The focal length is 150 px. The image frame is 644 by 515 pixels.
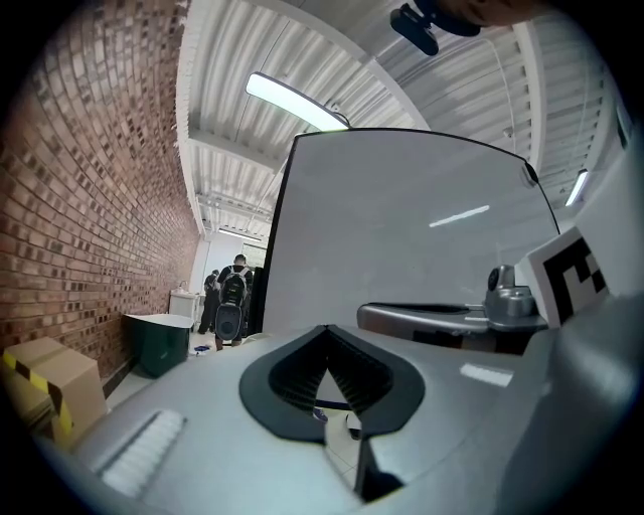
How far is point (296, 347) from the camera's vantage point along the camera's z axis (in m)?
0.075

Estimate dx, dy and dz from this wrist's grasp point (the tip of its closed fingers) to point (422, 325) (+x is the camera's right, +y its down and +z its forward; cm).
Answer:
(5.2, -1.1, -3.2)

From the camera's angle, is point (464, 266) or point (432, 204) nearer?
point (464, 266)

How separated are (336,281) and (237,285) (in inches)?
69.88

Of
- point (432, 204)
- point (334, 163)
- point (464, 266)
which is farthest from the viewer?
point (334, 163)

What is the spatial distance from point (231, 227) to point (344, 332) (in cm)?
433.2

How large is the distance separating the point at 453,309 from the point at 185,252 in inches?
146.55

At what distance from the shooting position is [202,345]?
2043 millimetres

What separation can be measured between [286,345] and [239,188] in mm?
3175

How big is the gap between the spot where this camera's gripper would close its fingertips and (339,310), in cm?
23.1

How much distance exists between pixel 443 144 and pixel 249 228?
4.050 metres

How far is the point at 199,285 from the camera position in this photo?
10.145ft

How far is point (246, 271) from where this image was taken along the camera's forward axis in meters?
1.797

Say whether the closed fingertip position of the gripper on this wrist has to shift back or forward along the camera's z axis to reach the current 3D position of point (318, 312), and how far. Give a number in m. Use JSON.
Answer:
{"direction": "forward", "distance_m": 0.226}

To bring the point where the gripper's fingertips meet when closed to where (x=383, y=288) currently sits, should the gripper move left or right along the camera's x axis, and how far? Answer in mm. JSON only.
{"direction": "right", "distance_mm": 130}

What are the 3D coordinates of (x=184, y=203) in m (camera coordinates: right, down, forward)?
(-2.198, -0.842, 1.851)

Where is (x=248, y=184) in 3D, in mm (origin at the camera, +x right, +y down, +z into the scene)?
(-1347, -1299, 2429)

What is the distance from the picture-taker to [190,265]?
9.520ft

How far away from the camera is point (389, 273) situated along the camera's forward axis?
332 millimetres

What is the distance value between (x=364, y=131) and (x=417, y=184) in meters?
0.319

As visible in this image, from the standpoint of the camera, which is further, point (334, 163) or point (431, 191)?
point (334, 163)

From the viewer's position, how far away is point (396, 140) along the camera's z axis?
1.464 feet

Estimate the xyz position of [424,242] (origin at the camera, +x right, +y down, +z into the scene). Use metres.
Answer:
(0.252, -0.034, 0.337)

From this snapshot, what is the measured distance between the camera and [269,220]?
322.7 cm

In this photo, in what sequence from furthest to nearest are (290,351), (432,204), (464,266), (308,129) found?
(308,129)
(432,204)
(464,266)
(290,351)

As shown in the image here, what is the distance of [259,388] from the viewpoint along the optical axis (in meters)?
0.043

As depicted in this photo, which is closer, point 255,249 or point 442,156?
point 442,156
